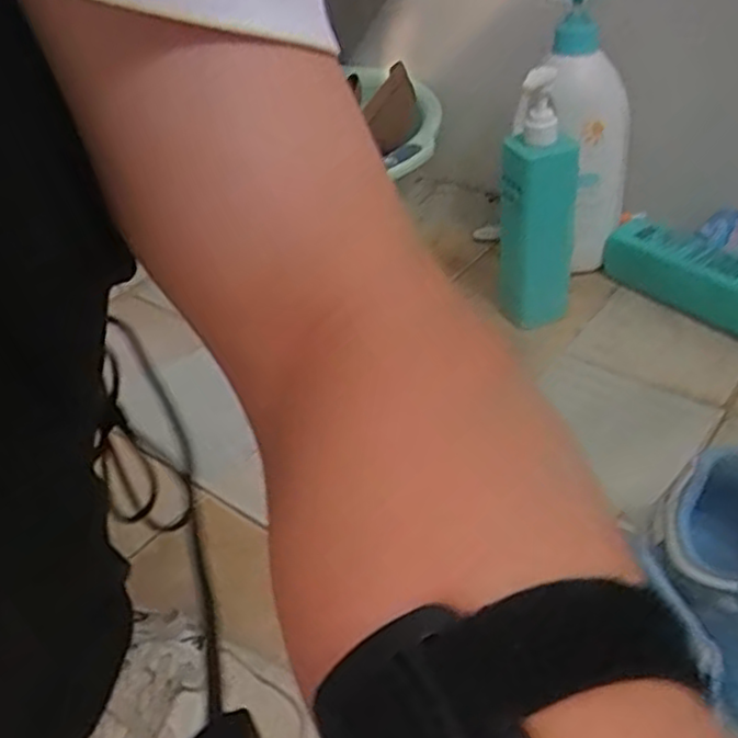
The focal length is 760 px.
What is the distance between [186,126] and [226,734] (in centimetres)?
13.5

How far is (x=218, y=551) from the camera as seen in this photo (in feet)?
1.815

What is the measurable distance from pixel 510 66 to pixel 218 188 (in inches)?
28.23

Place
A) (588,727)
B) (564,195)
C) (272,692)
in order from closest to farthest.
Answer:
(588,727) < (272,692) < (564,195)

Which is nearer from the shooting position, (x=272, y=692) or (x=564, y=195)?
(x=272, y=692)

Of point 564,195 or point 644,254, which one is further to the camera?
point 644,254

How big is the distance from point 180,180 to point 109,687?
0.322m

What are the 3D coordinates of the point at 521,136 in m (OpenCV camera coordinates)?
(0.139, -0.213, 0.700)

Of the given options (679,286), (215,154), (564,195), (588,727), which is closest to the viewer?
(588,727)

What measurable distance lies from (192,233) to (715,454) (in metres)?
0.369

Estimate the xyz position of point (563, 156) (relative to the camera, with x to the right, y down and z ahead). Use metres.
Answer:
(0.175, -0.192, 0.690)

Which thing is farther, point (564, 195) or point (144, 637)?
point (564, 195)

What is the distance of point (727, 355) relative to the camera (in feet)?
2.306

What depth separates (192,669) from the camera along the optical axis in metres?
0.428

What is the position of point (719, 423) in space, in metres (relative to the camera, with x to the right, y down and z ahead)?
(0.302, 0.047, 0.658)

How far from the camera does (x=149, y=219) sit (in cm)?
18.6

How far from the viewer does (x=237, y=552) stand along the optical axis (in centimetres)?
55.2

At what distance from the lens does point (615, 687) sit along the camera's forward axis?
0.124m

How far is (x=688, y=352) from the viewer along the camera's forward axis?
71.8cm

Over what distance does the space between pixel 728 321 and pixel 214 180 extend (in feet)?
2.185

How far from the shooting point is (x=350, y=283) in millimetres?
176

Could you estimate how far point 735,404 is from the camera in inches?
25.74

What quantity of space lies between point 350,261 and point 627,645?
0.099m
